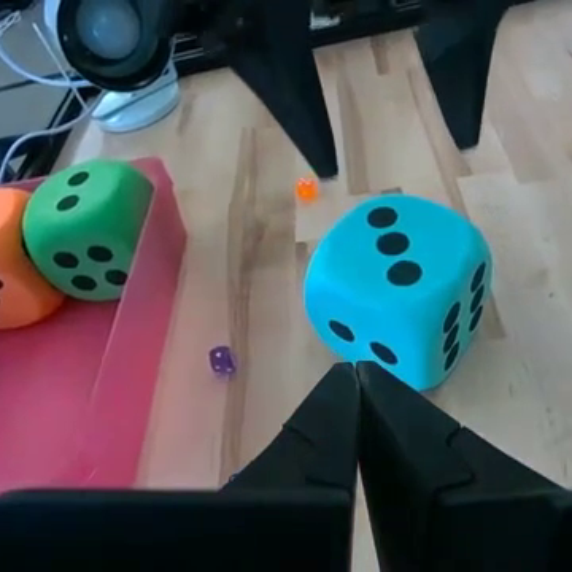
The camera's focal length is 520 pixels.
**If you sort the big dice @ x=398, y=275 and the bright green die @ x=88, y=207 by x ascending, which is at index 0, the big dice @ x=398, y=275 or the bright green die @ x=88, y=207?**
the bright green die

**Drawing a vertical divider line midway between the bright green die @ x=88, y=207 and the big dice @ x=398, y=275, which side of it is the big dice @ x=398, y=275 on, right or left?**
right

